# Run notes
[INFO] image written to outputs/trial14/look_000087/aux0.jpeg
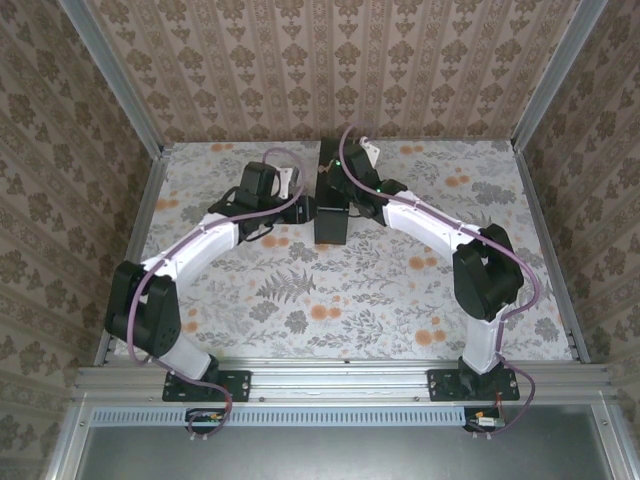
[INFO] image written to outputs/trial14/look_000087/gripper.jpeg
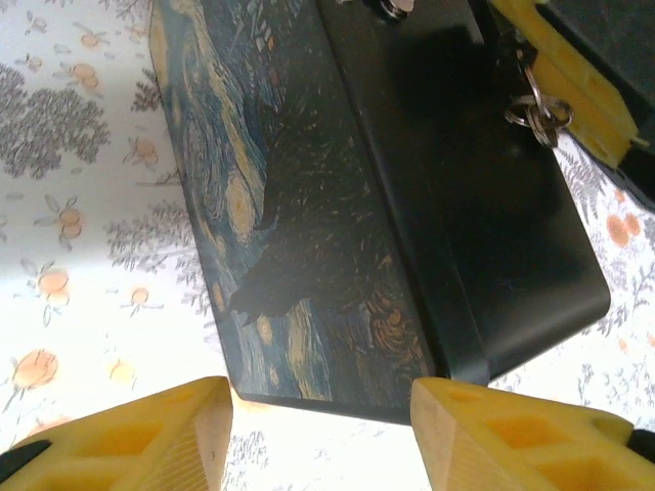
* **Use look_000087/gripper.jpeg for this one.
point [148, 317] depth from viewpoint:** 22.6 cm.
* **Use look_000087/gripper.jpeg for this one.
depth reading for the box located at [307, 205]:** 12.9 cm.
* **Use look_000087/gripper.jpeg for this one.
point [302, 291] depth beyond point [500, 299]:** 3.1 cm.
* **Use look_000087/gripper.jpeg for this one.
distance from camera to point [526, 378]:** 34.4 cm.
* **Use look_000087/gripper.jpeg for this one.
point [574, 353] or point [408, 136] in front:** Point [408, 136].
